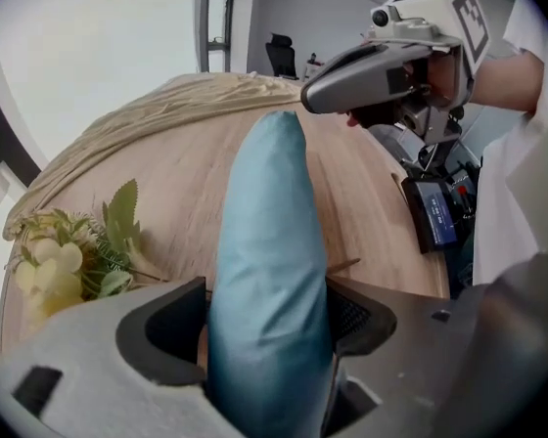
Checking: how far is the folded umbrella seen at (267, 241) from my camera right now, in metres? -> 0.072 m
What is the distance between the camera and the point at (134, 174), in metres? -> 0.133 m
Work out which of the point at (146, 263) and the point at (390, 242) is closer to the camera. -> the point at (146, 263)
